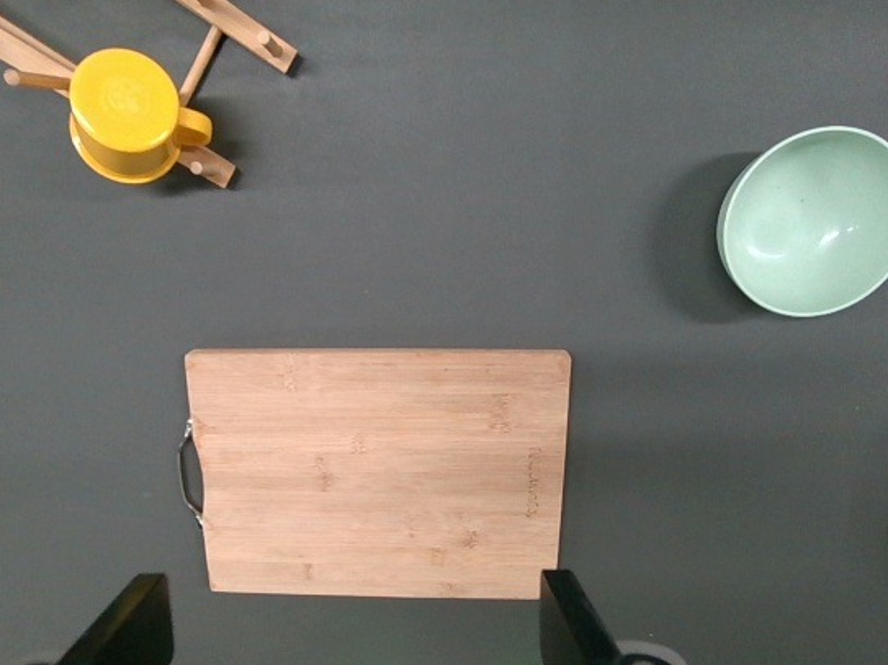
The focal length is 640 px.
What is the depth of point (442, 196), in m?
0.517
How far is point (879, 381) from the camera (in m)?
0.537
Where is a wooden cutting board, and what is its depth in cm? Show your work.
Pixel: (386, 473)
Edges: (203, 473), (563, 473)
Span in pixels = 563 - 203 = 360 px
Real span ~ 32.6 cm
Depth = focal length * real span / span in pixels = 640 * 32.6 / 360 = 58.0 cm
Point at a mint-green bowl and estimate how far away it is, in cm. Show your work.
Pixel: (820, 214)
Edges: (771, 148), (868, 294)
Span in pixels = sqrt((868 - 771)**2 + (294 - 148)**2) = 175 px
Real span ~ 13.1 cm
Depth = focal length * real span / span in pixels = 640 * 13.1 / 175 = 47.9 cm
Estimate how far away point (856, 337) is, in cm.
52.8
